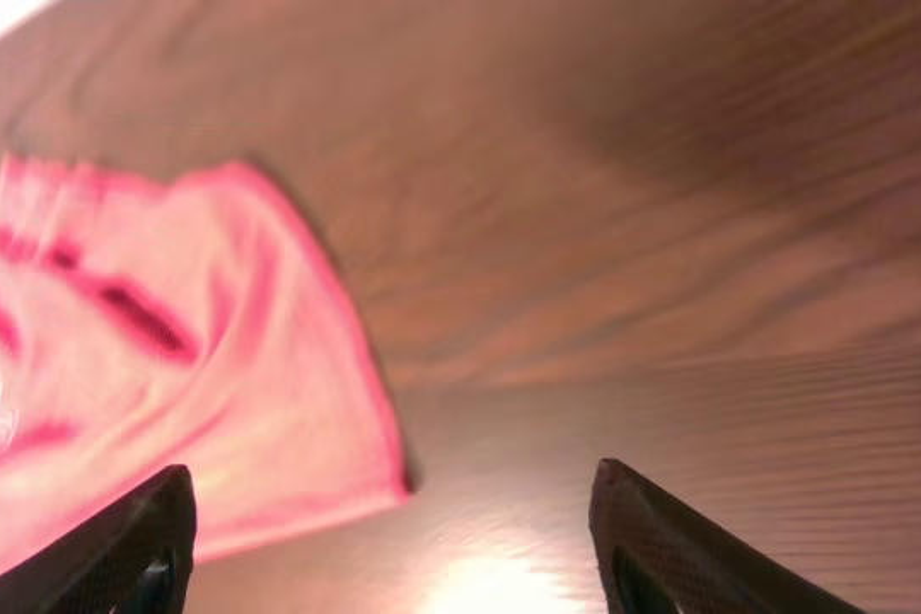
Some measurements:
Gripper needs to go left or right to reach the blurred shirt at (140, 376)? Answer in JSON. Answer: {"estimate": "left"}
the depth at the blurred shirt at (140, 376) in inches? No need to be exact. Answer in JSON. Answer: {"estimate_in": 14}
